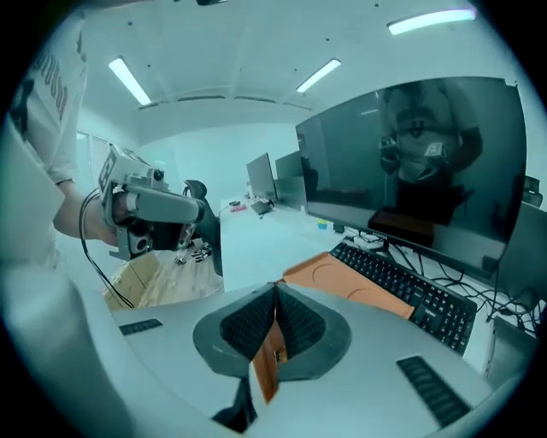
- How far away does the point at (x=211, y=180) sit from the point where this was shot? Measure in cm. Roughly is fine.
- The depth is 299 centimetres.
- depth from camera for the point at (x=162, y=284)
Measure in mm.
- Estimated at 1403 millimetres.
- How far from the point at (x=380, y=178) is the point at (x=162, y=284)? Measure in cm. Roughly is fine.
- approx 245 centimetres
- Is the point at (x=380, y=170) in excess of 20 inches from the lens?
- No
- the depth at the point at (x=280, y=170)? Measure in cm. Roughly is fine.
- Roughly 139 centimetres from the viewpoint.
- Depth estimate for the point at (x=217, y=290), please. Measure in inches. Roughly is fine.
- 52 inches.
